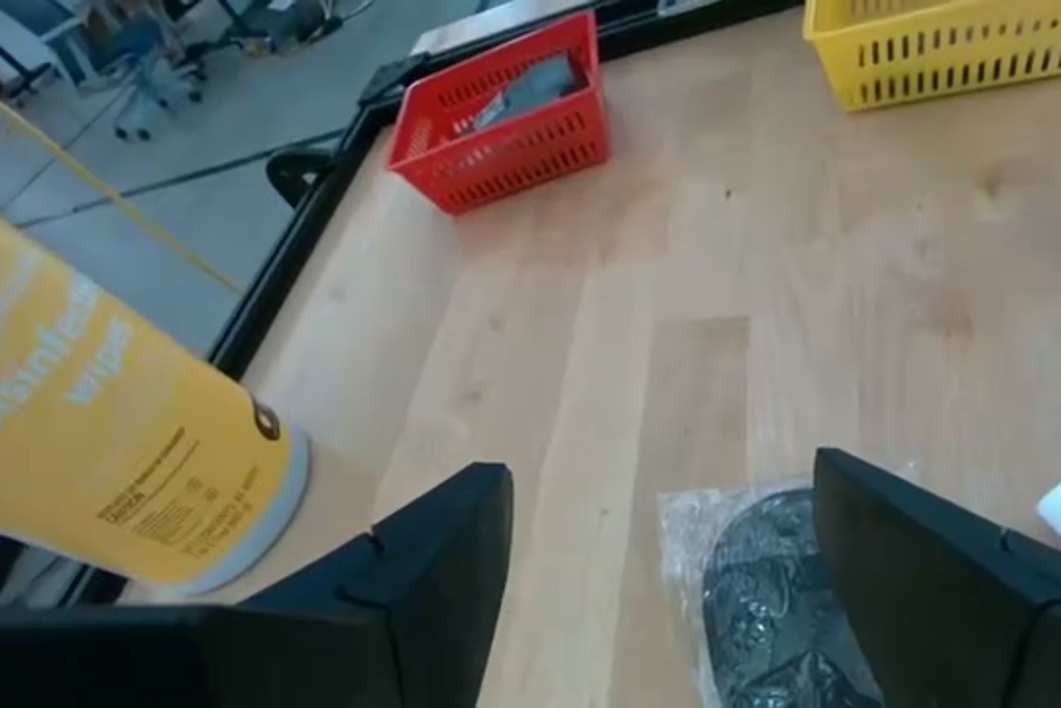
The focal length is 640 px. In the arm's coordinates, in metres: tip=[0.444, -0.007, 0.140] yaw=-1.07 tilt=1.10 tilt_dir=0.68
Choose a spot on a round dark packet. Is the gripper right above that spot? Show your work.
Round dark packet: at (782, 602)
Spot straight below the gripper: (774, 687)
Gap right in the image ≈ 0.008 m
Gap up in the image ≈ 0.027 m
Image right, in the arm's axes = (cos(yaw), sin(yaw)) = (cos(-1.07), sin(-1.07)) = (0.480, -0.877)
Image up, in the arm's axes = (-sin(yaw), cos(yaw)) = (0.877, 0.480)
Move = gap right × image right + gap up × image up = 0.008 × (0.480, -0.877) + 0.027 × (0.877, 0.480) = (0.028, 0.006) m
New position = tip + move = (0.444, -0.007) + (0.028, 0.006) = (0.472, -0.001) m
Length of the move = √(0.028² + 0.006²) = 0.029 m
Lined up (within 0.02 m)? 0.029 ≥ 0.02, so no
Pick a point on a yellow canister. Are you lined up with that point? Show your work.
Yellow canister: at (103, 453)
Spot straight below the gripper: (774, 687)
Gap right in the image ≈ -0.245 m
Gap up in the image ≈ 0.085 m
Image right, in the arm's axes = (cos(yaw), sin(yaw)) = (cos(-1.07), sin(-1.07)) = (0.480, -0.877)
Image up, in the arm's axes = (-sin(yaw), cos(yaw)) = (0.877, 0.480)
Move = gap right × image right + gap up × image up = -0.245 × (0.480, -0.877) + 0.085 × (0.877, 0.480) = (-0.043, 0.256) m
New position = tip + move = (0.444, -0.007) + (-0.043, 0.256) = (0.401, 0.249) m
Length of the move = √((-0.043)² + 0.256²) = 0.260 m
Lined up (within 0.02 m)? 0.260 ≥ 0.02, so no
